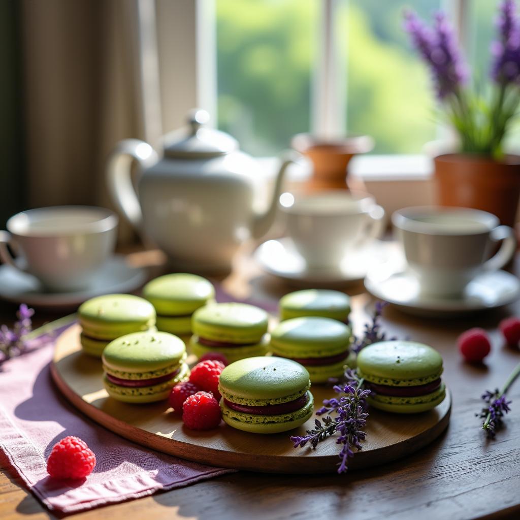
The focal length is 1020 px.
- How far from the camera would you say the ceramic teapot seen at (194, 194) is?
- Roughly 919 mm.
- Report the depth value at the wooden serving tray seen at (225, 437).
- Roughly 647 mm.
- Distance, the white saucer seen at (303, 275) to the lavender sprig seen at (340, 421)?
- Roughly 306 mm.
